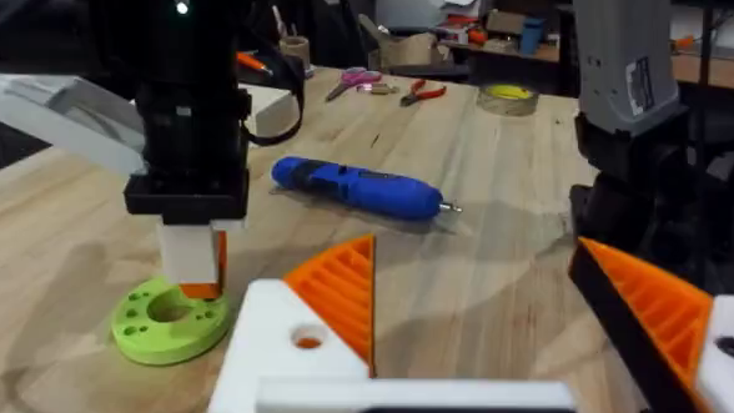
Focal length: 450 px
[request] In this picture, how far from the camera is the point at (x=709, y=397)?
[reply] Around 12.5cm.
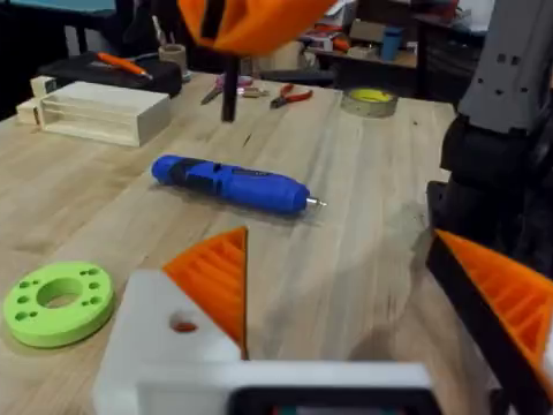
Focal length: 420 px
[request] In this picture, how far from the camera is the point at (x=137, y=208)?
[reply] Around 49.6cm.
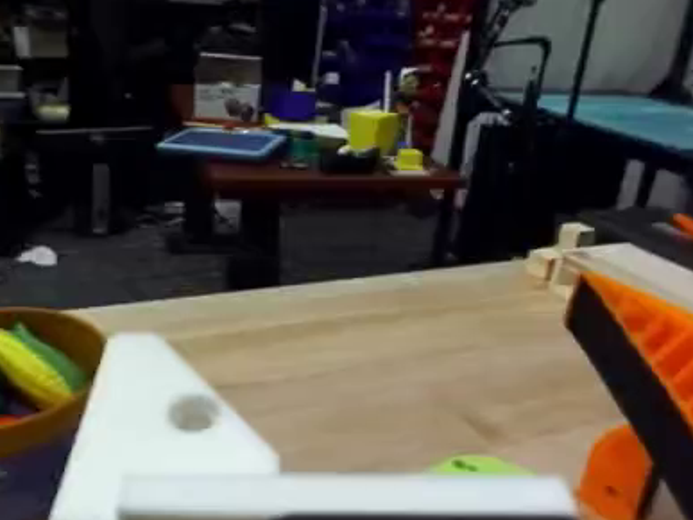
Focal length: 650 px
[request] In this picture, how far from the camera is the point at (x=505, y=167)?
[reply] Around 240.4cm.
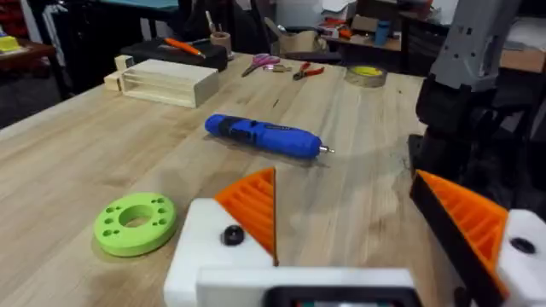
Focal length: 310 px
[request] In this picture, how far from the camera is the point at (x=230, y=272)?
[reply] Around 10.4cm.
